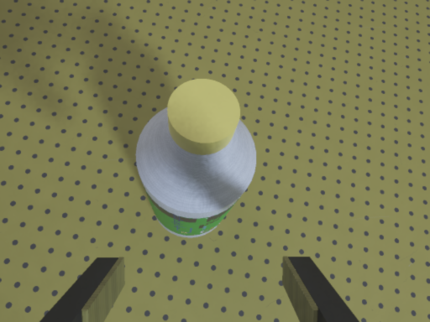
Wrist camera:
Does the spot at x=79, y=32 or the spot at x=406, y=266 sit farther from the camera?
The spot at x=79, y=32.

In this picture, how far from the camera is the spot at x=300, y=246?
It's 10.8 in away.

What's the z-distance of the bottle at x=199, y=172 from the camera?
I'd estimate 5.7 in.

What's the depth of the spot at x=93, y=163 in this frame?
The camera is 10.9 in from the spot at x=93, y=163.

